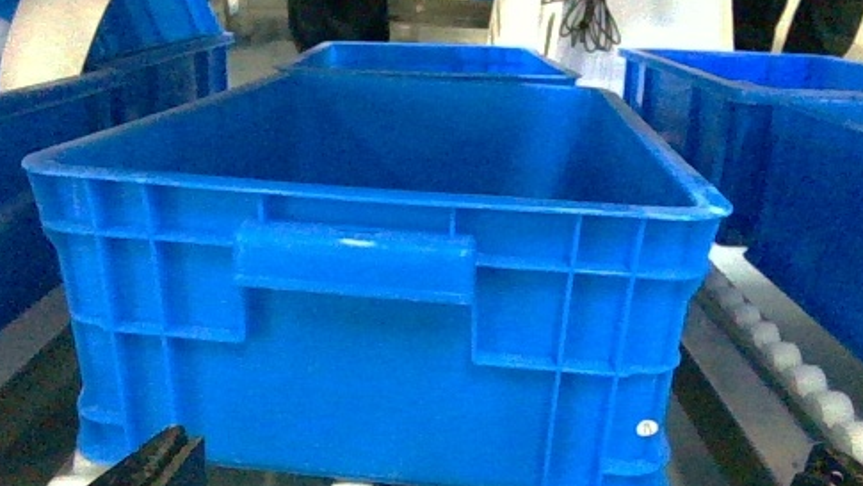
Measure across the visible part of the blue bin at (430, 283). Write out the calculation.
Physical size ≈ 28.7 cm
Edges: (54, 242), (684, 311)
Size in the image = √((684 - 54)² + (311 - 242)²) = 634 px
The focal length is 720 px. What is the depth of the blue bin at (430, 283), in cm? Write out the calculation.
Distance from the camera = focal length × physical size / size in the image = 720 × 28.7 / 634 = 32.6 cm
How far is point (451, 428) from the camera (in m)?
0.348
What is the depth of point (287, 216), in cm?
30.5
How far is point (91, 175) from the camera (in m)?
0.309
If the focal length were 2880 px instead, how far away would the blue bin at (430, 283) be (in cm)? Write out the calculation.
Distance from the camera = focal length × physical size / size in the image = 2880 × 28.7 / 634 = 130.4 cm
